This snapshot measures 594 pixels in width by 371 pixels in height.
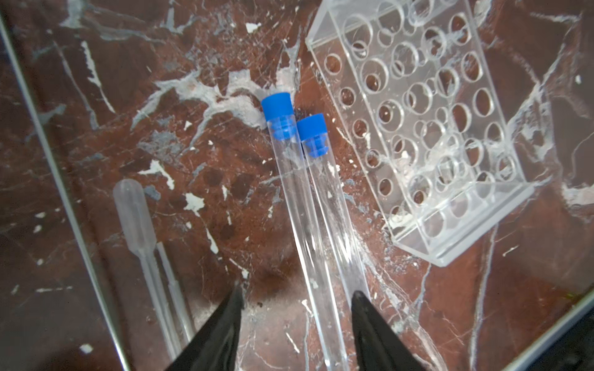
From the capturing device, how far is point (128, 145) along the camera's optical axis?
0.10 metres

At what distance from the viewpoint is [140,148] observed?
10.4 centimetres

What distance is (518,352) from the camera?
0.17 meters

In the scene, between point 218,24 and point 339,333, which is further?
point 339,333

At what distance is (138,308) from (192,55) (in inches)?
4.93

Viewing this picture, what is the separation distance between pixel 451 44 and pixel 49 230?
10.01 inches

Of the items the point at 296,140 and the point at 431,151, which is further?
the point at 431,151

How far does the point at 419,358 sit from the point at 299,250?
12.1 cm

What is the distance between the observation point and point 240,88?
0.11 meters

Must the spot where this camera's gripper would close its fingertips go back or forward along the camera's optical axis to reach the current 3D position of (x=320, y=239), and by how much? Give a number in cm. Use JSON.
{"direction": "forward", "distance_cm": 3.5}

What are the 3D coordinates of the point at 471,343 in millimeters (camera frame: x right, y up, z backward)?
(137, -116, -162)

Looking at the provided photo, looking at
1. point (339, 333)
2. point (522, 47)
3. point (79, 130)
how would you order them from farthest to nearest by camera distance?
point (522, 47) > point (339, 333) > point (79, 130)

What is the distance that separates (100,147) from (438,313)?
0.23m

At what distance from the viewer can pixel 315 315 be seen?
130 mm

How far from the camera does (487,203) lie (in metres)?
0.12

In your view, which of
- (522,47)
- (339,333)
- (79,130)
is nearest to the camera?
(79,130)

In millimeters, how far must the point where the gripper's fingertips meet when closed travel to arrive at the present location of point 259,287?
34

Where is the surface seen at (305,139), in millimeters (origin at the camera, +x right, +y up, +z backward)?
(5, 23, -115)

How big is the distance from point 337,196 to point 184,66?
0.11 metres

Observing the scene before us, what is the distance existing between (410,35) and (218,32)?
119mm

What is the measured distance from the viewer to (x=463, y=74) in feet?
0.49

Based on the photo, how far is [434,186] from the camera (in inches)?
5.71

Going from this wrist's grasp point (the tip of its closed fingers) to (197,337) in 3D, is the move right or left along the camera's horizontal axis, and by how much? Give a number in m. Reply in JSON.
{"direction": "left", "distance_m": 0.032}

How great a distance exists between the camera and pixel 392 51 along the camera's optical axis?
0.431ft

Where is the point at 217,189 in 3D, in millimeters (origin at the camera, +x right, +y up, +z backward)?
(-43, -3, -114)

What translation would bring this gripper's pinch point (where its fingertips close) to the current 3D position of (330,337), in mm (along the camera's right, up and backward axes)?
(23, -40, -39)

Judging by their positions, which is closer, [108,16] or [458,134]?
[108,16]
